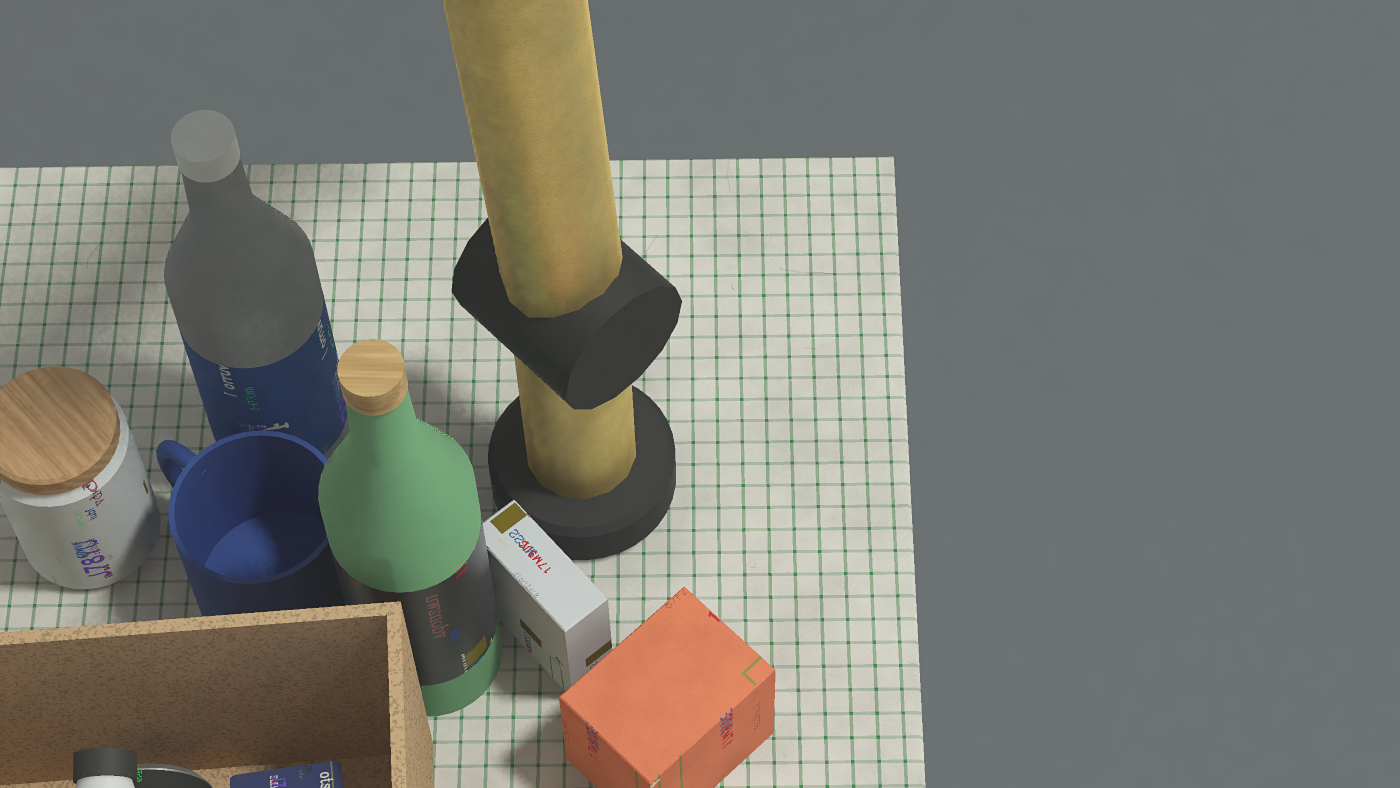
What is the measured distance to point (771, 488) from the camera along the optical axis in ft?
5.230

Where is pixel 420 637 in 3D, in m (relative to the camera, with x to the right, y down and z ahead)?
(-0.140, 0.122, 1.442)

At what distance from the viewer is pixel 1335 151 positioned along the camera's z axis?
280.8 centimetres

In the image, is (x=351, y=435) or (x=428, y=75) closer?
(x=351, y=435)

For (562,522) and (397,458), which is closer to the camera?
(397,458)

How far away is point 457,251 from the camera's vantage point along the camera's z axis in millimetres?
1674

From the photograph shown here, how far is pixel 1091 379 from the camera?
2681 millimetres

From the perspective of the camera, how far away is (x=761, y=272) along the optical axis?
5.463 ft

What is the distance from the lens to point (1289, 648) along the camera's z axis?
254.2 cm

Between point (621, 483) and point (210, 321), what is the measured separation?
0.830 ft

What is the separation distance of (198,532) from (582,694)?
0.245 meters

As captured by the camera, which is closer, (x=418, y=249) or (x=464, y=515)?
(x=464, y=515)

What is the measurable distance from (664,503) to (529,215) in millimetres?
304

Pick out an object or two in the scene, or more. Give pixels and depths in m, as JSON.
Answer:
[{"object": "box", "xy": [670, 703], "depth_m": 1.441}]

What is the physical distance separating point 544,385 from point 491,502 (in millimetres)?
157

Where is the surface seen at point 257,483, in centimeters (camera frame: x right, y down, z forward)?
(-23.9, 4.8, 155.4)

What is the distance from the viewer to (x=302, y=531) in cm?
157.9

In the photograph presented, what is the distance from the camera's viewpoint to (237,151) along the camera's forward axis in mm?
1358
